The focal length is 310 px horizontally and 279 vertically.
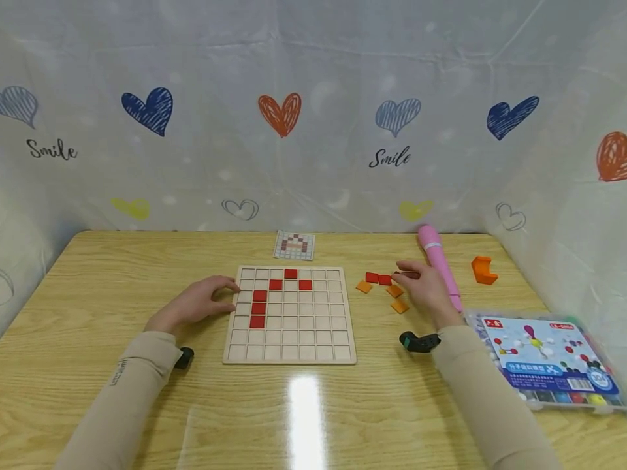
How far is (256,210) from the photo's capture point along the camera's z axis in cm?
67.5

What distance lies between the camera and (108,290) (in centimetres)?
58.3

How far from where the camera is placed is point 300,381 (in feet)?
1.604

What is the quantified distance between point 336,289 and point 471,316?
247 mm

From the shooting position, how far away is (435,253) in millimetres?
673

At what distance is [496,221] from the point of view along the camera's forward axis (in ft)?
2.447

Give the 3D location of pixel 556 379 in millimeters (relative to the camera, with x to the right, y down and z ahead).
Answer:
(365, 241, 484)

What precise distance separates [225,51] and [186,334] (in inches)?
19.71

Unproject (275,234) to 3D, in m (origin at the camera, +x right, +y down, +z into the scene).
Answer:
(-0.090, -0.001, 0.726)

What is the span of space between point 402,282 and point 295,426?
1.060 feet

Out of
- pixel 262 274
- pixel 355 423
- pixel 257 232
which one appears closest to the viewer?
pixel 355 423

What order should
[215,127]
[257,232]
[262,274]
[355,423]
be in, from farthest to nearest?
[257,232] → [262,274] → [215,127] → [355,423]

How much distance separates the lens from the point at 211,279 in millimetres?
547

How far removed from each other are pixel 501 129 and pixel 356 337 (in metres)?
0.491

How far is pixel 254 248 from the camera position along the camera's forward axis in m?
0.695

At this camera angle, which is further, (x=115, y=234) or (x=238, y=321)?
(x=115, y=234)

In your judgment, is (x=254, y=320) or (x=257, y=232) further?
(x=257, y=232)

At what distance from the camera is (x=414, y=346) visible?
50.3cm

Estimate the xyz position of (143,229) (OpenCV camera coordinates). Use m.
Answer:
(-0.393, -0.013, 0.698)

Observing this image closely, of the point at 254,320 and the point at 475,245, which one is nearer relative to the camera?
the point at 254,320

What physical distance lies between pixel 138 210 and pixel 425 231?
25.26 inches

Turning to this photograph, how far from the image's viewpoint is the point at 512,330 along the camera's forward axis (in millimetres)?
543

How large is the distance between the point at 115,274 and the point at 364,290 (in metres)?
0.503
